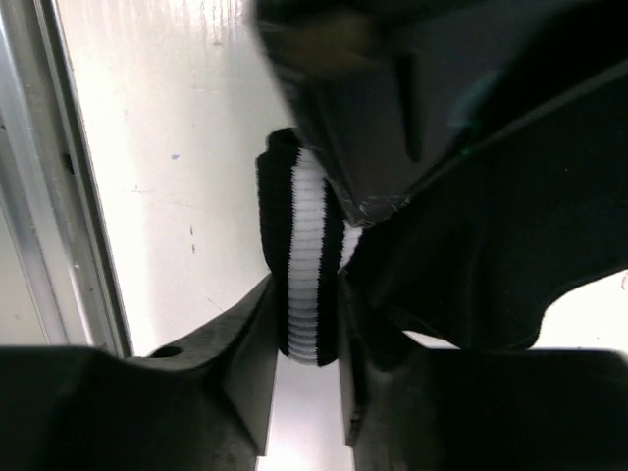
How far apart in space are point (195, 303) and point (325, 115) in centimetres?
11.7

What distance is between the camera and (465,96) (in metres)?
0.083

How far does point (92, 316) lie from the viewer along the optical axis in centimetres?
16.5

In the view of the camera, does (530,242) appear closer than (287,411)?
Yes

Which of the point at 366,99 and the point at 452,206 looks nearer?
the point at 366,99

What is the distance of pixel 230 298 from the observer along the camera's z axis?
0.535 feet

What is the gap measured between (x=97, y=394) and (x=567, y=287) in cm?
17.6

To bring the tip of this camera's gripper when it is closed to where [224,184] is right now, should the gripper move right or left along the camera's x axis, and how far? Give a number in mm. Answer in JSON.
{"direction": "left", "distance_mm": 31}

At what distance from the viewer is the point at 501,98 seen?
0.283 ft

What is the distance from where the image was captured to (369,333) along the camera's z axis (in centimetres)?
8.8

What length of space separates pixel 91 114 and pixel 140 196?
0.107 feet

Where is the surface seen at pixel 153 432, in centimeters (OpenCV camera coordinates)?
(-2.0, 2.4, 4.6)

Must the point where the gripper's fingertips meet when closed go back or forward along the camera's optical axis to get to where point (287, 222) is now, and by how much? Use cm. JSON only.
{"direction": "back", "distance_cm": 3.1}

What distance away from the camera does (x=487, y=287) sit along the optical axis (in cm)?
15.3

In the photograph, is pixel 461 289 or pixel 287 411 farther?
pixel 287 411

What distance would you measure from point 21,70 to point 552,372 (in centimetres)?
16.6

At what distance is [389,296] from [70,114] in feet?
0.441

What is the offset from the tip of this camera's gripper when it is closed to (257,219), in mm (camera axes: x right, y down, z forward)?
(-20, -24, 1)

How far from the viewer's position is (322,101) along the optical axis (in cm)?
7.1

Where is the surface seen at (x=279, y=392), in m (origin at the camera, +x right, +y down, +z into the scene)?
(-0.020, 0.075, 0.183)

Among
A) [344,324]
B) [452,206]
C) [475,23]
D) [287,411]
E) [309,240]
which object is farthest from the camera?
[287,411]

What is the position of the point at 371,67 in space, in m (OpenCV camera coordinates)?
(0.009, -0.029, 0.067)

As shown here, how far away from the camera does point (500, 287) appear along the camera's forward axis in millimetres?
153

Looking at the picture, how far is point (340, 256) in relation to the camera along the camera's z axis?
0.418 ft

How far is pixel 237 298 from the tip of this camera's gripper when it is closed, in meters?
0.034

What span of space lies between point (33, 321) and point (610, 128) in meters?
0.240

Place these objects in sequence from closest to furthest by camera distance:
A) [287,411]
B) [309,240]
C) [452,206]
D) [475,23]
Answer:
1. [475,23]
2. [309,240]
3. [452,206]
4. [287,411]
